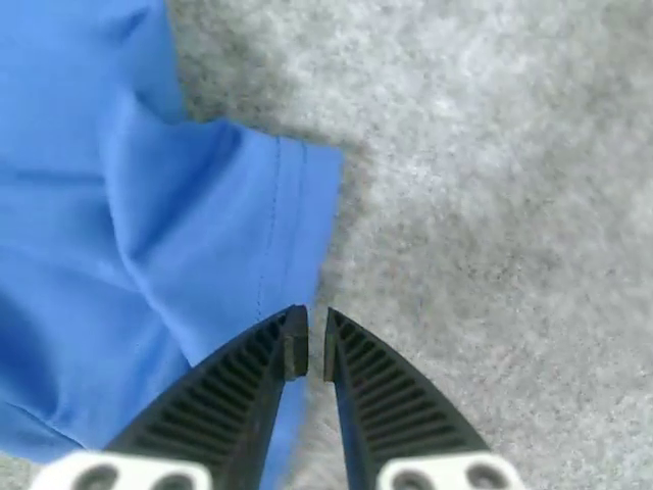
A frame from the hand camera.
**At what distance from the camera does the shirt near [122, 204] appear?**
About 0.122 meters

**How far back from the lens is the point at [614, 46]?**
About 0.143 meters

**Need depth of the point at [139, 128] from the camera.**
About 0.117 meters

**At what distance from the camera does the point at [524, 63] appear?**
About 0.142 meters

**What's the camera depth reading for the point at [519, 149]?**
About 0.149 meters

